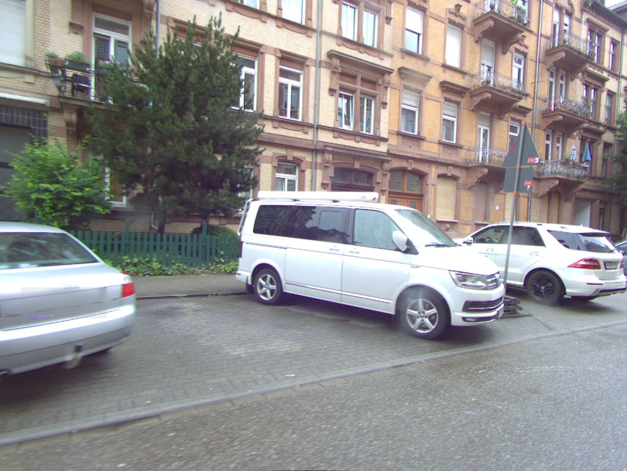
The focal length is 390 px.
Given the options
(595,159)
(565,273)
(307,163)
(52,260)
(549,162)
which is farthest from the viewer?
(595,159)

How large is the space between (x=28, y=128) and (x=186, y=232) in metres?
5.15

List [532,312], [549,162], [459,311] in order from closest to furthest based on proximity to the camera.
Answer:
[459,311], [532,312], [549,162]

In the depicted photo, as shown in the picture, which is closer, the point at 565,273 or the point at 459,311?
the point at 459,311

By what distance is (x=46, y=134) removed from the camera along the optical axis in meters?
11.1

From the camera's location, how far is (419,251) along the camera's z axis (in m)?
5.58

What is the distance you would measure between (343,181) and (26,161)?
1105 centimetres

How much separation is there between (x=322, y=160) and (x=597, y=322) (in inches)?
426

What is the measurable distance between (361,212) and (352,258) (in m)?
0.71

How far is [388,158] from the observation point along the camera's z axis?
17.8 metres

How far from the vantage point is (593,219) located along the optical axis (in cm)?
2742

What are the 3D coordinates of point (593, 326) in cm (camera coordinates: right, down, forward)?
(482, 151, 665)

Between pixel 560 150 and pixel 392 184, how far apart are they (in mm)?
10668

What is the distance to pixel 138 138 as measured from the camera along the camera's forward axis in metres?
9.46

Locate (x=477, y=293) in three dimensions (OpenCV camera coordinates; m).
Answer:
(2.25, 0.77, 5.31)

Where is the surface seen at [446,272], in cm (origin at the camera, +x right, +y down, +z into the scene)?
(186, 50, 539)

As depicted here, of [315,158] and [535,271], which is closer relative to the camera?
[535,271]

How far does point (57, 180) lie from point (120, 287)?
7.13m

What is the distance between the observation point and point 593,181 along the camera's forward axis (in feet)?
89.9

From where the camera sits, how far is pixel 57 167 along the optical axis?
9.09 meters

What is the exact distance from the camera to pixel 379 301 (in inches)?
232

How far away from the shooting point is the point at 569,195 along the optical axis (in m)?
25.7

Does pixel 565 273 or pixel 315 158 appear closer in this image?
pixel 565 273
